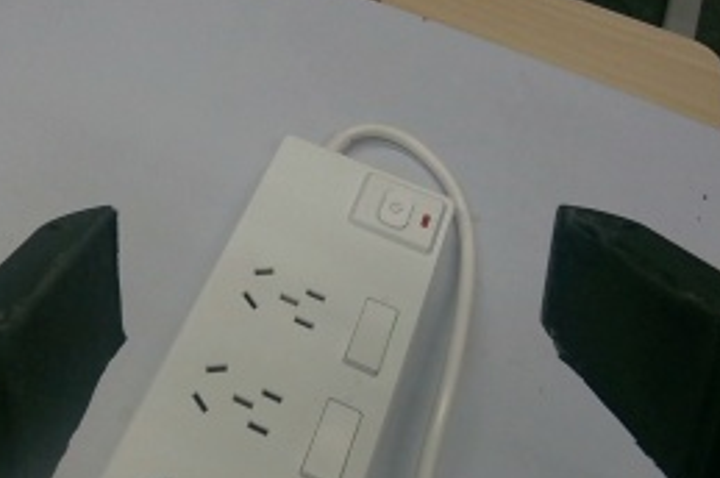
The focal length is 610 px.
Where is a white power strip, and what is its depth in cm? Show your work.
Location: (243, 457)
Edges: (182, 335), (385, 418)
Size in pixels = √((385 − 182)² + (418 − 335)²) = 219 px
Physical size ≈ 8.3 cm
Distance from the camera = focal length × physical size / size in pixels = 610 × 8.3 / 219 = 23.1 cm
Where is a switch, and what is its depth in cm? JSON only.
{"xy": [323, 462], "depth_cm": 21.4}
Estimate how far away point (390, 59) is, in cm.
34.5
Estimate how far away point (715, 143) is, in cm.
33.5
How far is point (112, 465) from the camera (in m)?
0.210
